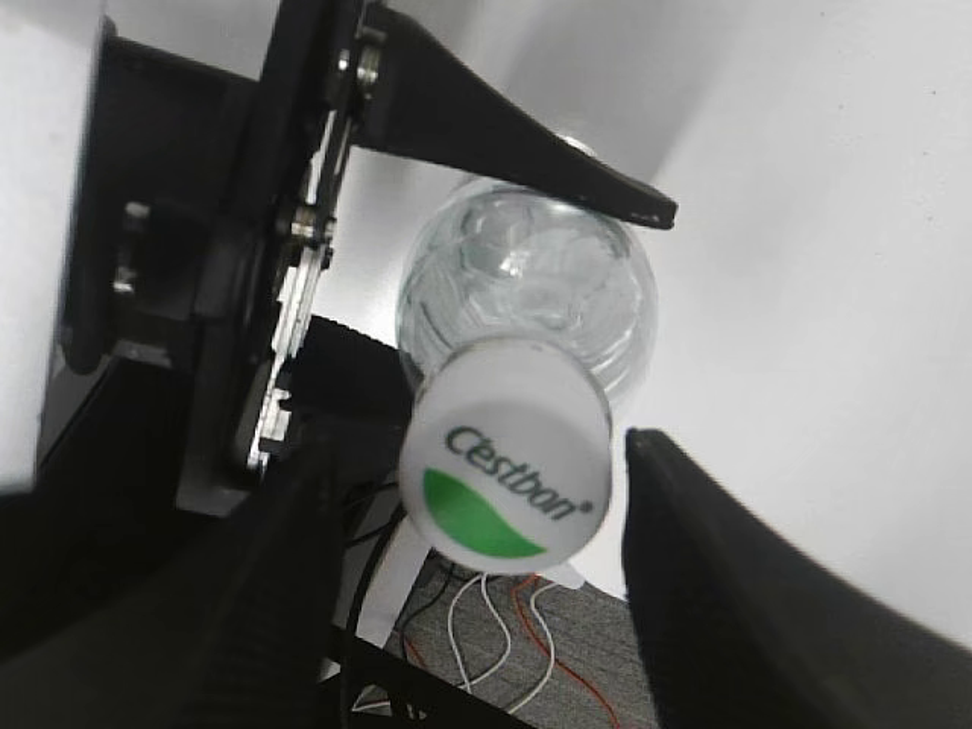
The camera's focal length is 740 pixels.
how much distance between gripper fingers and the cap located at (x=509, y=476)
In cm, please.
I'd put it at 2.1 centimetres.
